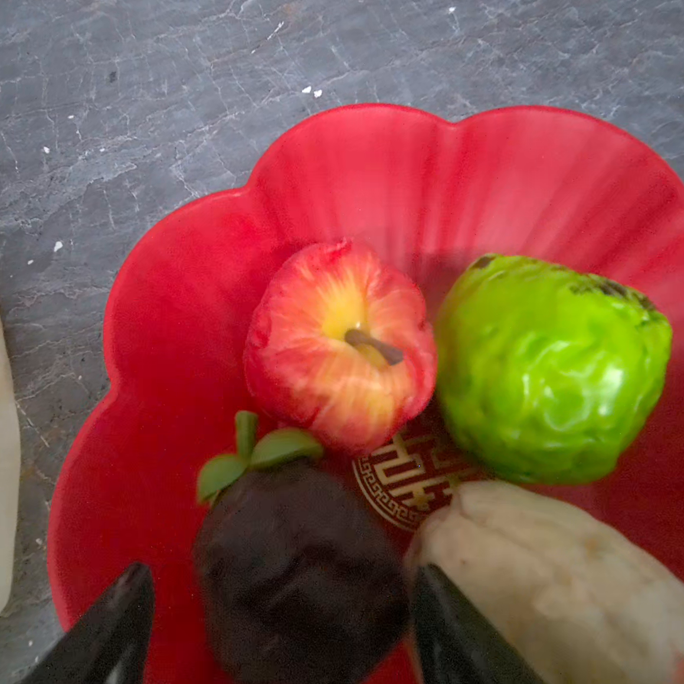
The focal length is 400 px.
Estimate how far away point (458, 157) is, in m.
0.166
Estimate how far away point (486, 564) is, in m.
0.097
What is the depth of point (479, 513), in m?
0.109
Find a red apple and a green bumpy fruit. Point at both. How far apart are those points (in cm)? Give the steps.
Red apple: at (341, 360), depth ≈ 11.7 cm
Green bumpy fruit: at (553, 343), depth ≈ 11.4 cm
Gap in the image plane ≈ 6.1 cm
Depth gap = 11.7 − 11.4 = 0.3 cm
Straight-line distance = √(gap in the image plane² + depth gap²) = √(6.1² + 0.3²) = 6.1 cm
